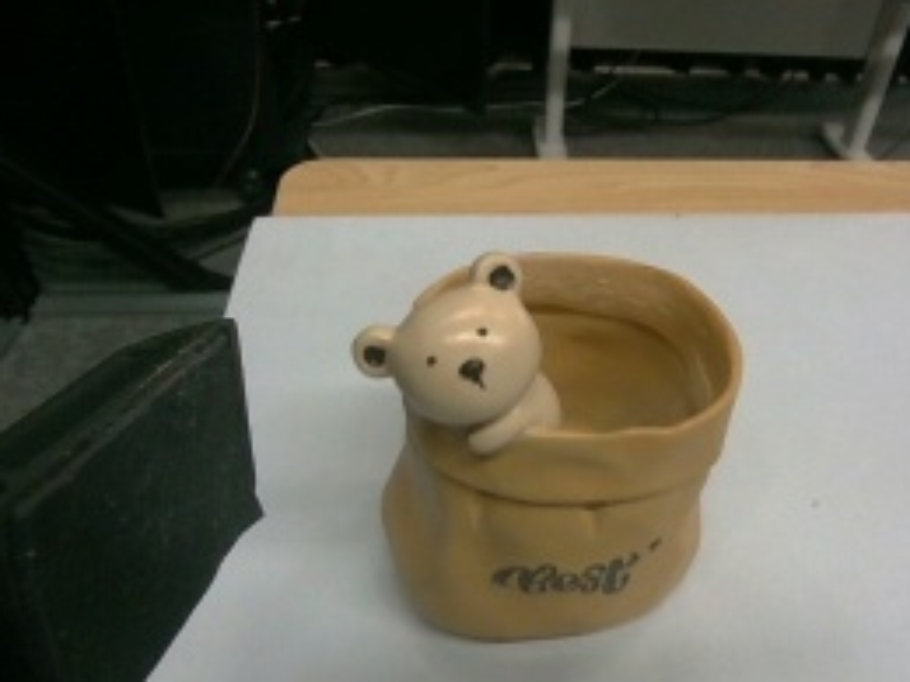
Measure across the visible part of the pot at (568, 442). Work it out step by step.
Actual size: about 9.9 cm
Edges: (547, 253), (547, 638)
Size in the image = 638 - 253 = 385 px
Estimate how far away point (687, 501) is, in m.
0.178
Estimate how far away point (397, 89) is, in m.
2.019
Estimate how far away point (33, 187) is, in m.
1.134
